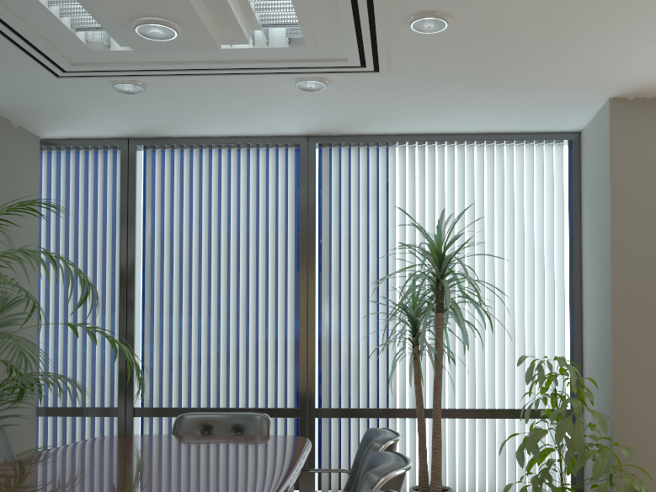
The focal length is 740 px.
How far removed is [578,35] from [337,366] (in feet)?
10.4

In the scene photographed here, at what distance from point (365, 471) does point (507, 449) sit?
127 inches

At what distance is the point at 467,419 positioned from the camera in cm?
600

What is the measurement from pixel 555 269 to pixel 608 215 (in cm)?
101

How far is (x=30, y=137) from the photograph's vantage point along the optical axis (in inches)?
249

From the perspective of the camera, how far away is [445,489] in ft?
17.3

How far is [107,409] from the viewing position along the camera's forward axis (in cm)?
620

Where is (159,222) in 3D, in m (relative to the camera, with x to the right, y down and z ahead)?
(-1.42, -0.19, 6.44)

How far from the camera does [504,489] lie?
186 inches

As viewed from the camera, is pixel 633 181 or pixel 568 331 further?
pixel 568 331

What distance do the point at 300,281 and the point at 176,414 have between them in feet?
4.94

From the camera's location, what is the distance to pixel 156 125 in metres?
6.08

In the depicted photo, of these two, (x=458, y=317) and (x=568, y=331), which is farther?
(x=568, y=331)

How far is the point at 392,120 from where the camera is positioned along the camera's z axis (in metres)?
5.84

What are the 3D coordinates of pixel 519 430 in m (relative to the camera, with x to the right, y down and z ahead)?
(1.57, 1.51, 5.94)

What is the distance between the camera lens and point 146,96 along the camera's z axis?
540cm

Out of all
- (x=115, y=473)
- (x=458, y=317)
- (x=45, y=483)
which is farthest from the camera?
(x=458, y=317)

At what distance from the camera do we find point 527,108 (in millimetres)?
5504

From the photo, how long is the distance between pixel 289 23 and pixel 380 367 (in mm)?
3016

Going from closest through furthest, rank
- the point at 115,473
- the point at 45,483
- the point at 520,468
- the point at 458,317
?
the point at 45,483, the point at 115,473, the point at 458,317, the point at 520,468

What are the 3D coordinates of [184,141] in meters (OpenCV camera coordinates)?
(-1.19, -0.87, 6.41)

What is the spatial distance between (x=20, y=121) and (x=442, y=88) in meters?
3.30

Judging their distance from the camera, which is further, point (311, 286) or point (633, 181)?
point (311, 286)
